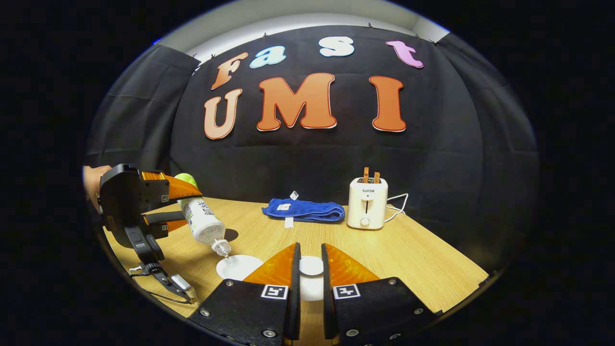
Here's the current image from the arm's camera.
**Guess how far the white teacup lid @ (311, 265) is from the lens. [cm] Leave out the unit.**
10.7

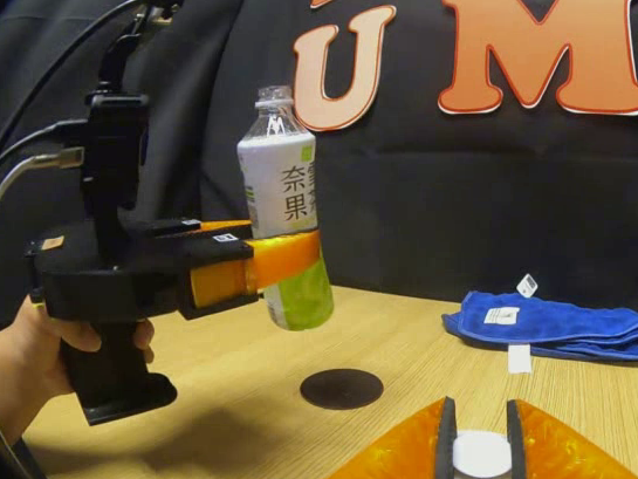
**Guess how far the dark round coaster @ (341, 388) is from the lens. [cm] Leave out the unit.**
38.6

